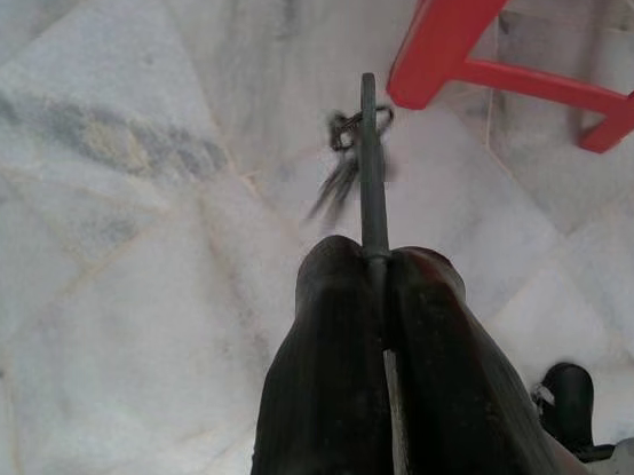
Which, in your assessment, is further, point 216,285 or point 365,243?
point 216,285

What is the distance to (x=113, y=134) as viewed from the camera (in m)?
0.677

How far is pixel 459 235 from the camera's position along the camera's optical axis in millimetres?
646

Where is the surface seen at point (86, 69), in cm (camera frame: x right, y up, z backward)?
(-33.9, 24.7, -68.7)

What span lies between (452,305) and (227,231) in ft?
1.995

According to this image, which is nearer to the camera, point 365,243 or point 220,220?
point 365,243

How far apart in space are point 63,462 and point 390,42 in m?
0.755

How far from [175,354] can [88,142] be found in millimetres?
330

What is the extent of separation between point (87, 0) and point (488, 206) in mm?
666

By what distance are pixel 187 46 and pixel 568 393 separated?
0.726 meters

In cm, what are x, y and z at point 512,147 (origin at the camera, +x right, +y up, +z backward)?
(28.4, 13.2, -65.5)

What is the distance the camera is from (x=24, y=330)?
2.177ft

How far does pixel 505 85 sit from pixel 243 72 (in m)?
0.365

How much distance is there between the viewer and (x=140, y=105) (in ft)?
2.226

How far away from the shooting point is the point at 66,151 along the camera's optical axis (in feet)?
2.225

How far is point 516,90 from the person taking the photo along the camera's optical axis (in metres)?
0.556

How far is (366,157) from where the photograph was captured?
0.397 feet

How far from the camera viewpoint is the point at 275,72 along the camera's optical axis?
0.674 meters

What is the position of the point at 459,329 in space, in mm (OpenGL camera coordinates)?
(20, -13, -65)

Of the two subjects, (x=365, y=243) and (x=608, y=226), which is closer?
(x=365, y=243)

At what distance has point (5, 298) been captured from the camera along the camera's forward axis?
0.668 metres
